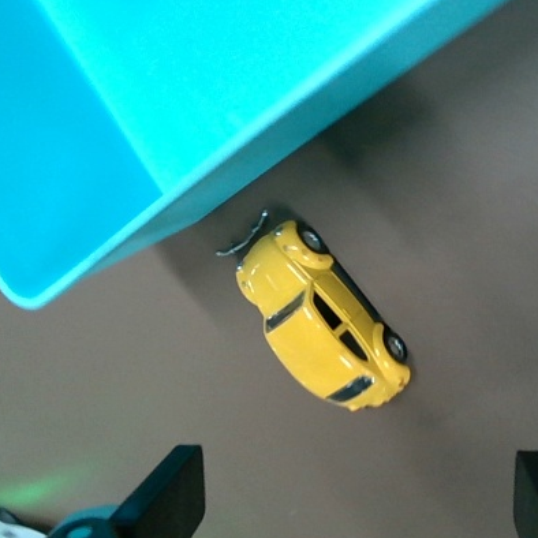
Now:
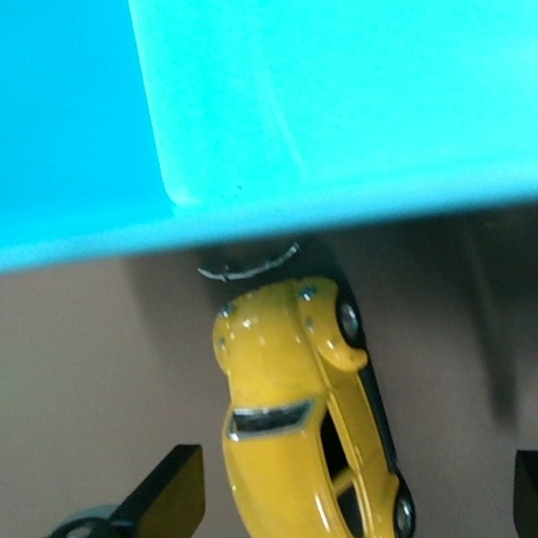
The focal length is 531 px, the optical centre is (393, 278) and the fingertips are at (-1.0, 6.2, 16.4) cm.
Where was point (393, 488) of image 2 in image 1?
[381, 330]
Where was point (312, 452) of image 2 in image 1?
[314, 317]
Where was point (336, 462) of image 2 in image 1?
[332, 320]
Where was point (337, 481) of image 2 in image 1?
[337, 329]
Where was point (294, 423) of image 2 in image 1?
[298, 306]
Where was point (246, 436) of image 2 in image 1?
[276, 327]
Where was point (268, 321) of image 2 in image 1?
[264, 260]
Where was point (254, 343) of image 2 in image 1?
[262, 277]
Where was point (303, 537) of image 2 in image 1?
[329, 368]
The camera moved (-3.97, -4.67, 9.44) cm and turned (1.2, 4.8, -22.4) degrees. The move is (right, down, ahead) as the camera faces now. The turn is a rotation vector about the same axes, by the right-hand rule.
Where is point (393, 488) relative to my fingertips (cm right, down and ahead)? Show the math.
Same point in image 1: (381, 330)
Lens distortion: small
With the camera's turn undone = (381, 330) rotated by (-1.2, -4.8, 22.4) degrees = (316, 324)
Disparity in y = 324 − 488 = -164 px
Pixels from centre = 324 − 278 = 46 px
Depth = (focal length × move down − pixels from centre × move ahead) ÷ disparity = (531 × (-4.67) − 46 × 9.44) ÷ (-164) = (-2479.77 − 434.24) ÷ (-164) = -2914.01 ÷ (-164) = 17.8 cm
Right of the camera = (x − centre x) × depth ÷ focal length = (393 − 393) × 17.8 ÷ 531 = 0.0 cm
Down from the camera = (y − centre y) × depth ÷ focal length = (488 − 278) × 17.8 ÷ 531 = 7.0 cm
From the fingertips = (right, down, depth) − fingertips = (0.0, 7.0, 17.8) − (-1.0, 6.2, 16.4) = (1.0, 0.8, 1.4) cm
Between the fingers? maybe
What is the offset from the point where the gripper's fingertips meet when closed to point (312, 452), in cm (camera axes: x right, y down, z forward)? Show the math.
Same point in image 1: (314, 317)
Lens distortion: small
With the camera's turn undone = (314, 317) rotated by (-1.2, -4.8, 22.4) degrees = (258, 286)
Disparity in y = 286 − 452 = -166 px
Pixels from centre = 286 − 278 = 8 px
Depth = (focal length × move down − pixels from centre × move ahead) ÷ disparity = (531 × (-4.67) − 8 × 9.44) ÷ (-166) = (-2479.77 − 75.52) ÷ (-166) = -2555.29 ÷ (-166) = 15.4 cm
Right of the camera = (x − centre x) × depth ÷ focal length = (312 − 393) × 15.4 ÷ 531 = -2.3 cm
Down from the camera = (y − centre y) × depth ÷ focal length = (452 − 278) × 15.4 ÷ 531 = 5.0 cm
From the fingertips = (right, down, depth) − fingertips = (-2.3, 5.0, 15.4) − (-1.0, 6.2, 16.4) = (-1.3, -1.2, -1.0) cm
Between the fingers? maybe
